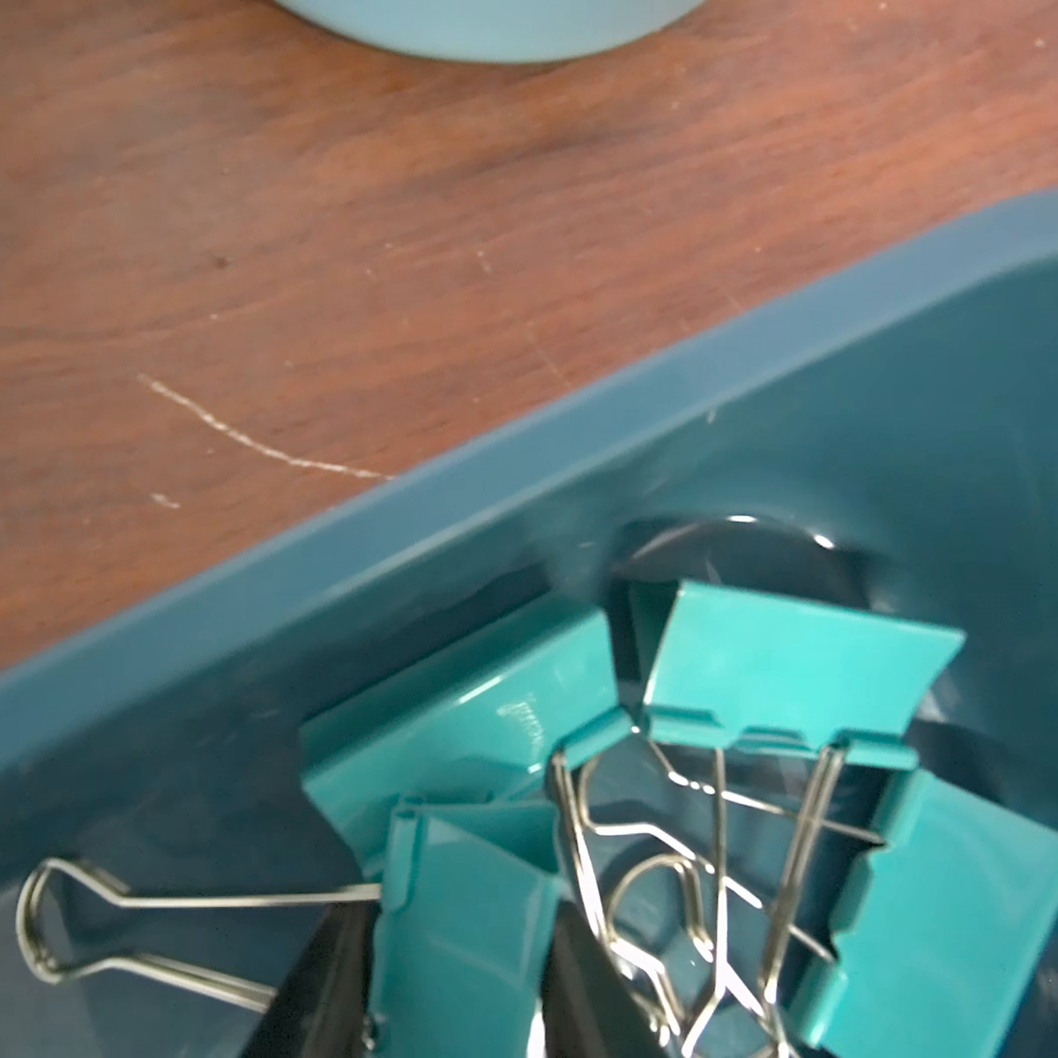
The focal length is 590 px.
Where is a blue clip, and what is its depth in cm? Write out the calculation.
Pixel: (451, 733)
Edges: (320, 810), (610, 650)
Size in pixels = sqrt((610 - 320)**2 + (810 - 650)**2) = 331 px
Real size ~ 5.0 cm
Depth = focal length * real size / size in pixels = 590 * 5.0 / 331 = 8.9 cm
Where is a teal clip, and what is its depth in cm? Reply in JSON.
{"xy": [945, 912], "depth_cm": 10.5}
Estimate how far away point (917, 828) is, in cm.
10.7
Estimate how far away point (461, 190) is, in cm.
11.0
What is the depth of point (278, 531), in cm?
10.4
